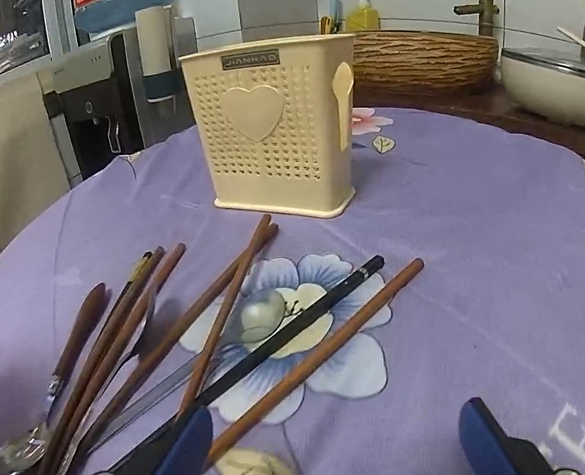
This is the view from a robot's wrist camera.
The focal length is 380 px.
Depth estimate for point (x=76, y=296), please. 0.288 m from the camera.
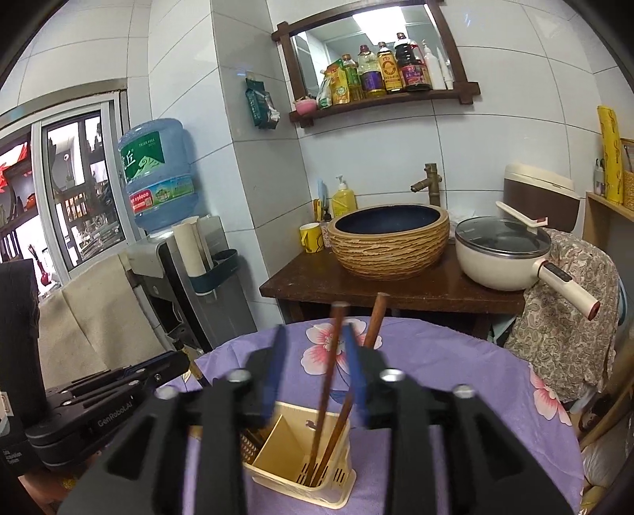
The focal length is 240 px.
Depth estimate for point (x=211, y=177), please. 0.767 m from the camera.
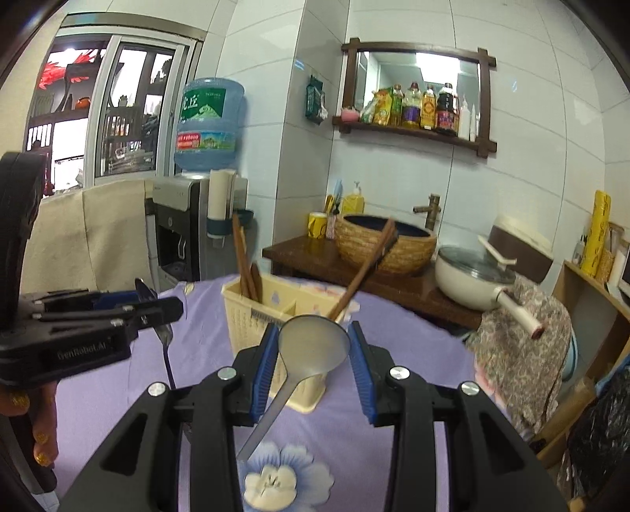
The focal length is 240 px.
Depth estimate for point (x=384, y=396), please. 0.068 m from the camera.
